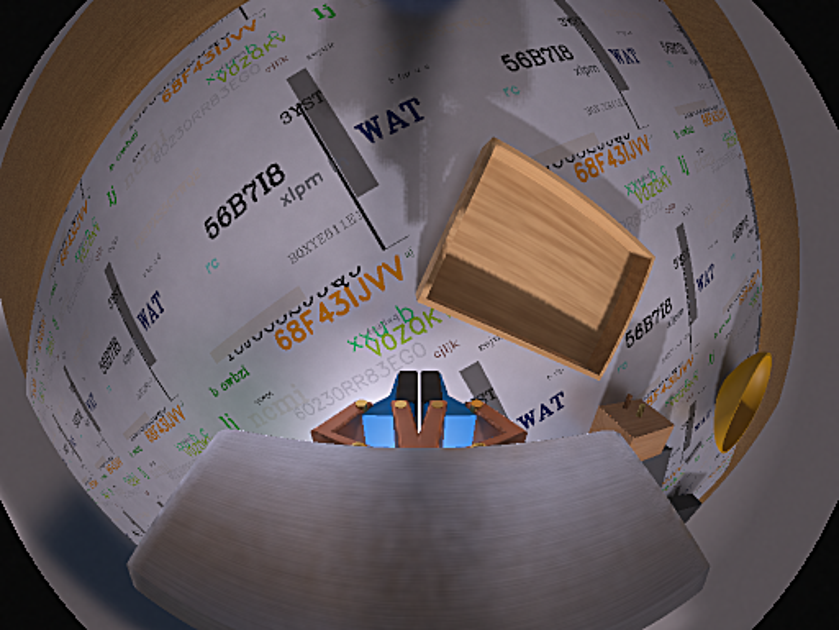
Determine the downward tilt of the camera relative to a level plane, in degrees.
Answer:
75 deg
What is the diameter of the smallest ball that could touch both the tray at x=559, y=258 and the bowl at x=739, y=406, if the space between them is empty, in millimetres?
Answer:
278 millimeters
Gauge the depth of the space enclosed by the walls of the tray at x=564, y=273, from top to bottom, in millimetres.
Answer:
20 millimeters
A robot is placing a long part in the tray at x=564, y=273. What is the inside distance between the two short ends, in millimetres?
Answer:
147 millimeters
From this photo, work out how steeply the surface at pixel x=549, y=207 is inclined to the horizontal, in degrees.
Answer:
0 deg
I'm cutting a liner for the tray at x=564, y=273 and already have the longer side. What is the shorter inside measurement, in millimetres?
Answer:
101 millimeters
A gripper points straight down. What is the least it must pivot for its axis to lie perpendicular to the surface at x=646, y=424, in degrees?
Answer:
87 deg
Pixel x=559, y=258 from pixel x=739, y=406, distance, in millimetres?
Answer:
497 millimeters
